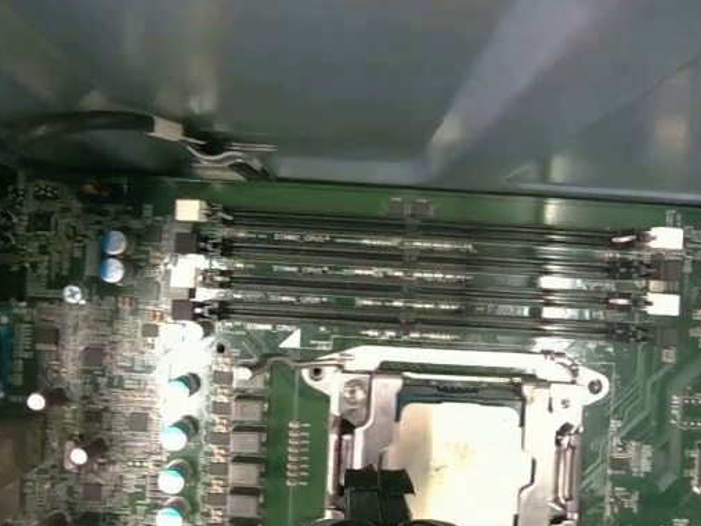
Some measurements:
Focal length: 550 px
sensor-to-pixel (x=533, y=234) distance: 18.7cm
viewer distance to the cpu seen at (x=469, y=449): 17.7cm
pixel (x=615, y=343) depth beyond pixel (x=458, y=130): 5.6cm
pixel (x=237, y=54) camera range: 10.0cm
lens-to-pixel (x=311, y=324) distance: 18.5cm
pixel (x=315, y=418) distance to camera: 18.4cm
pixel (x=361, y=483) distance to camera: 15.1cm
